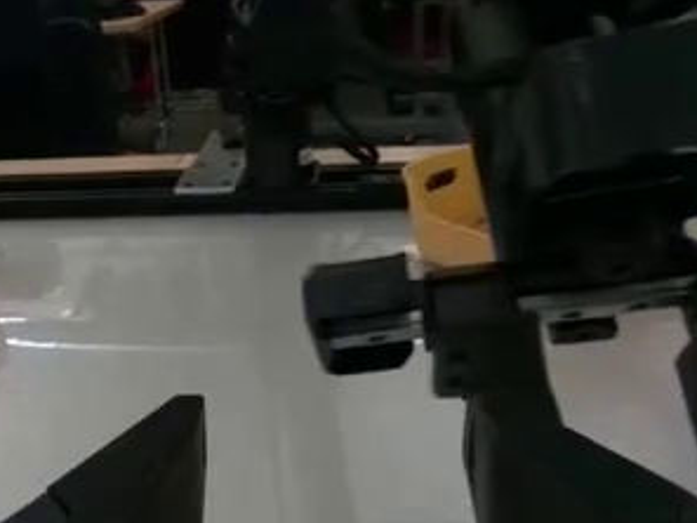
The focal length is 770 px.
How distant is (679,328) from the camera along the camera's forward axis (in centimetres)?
43.6

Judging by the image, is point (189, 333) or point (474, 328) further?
point (189, 333)

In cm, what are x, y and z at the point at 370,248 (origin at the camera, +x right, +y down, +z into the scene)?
(1.4, -0.9, 54.1)

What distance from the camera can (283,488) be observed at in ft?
1.036

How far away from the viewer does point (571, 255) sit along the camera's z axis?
24.4 centimetres

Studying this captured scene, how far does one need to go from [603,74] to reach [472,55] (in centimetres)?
6.8

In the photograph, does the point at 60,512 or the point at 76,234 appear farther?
the point at 76,234

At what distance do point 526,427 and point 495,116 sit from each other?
170 millimetres

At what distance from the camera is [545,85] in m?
0.216

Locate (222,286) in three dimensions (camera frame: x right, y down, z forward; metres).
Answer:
(-0.083, 0.016, 0.492)

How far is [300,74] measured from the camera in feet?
1.872

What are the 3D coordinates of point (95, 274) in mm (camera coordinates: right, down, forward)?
(-176, 9, 514)

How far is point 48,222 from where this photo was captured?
607mm

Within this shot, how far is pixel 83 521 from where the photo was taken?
6.4cm

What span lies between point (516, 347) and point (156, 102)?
11.163 ft

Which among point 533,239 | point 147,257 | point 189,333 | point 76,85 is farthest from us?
point 76,85

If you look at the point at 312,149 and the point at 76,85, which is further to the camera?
the point at 76,85

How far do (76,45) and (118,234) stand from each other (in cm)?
111.9

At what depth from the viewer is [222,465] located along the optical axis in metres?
0.330

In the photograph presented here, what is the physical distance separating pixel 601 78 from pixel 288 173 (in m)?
0.425

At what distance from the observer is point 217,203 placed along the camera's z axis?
0.610 meters

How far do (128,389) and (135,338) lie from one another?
0.181 ft

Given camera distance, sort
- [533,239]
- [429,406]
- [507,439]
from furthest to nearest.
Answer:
[429,406] > [533,239] > [507,439]
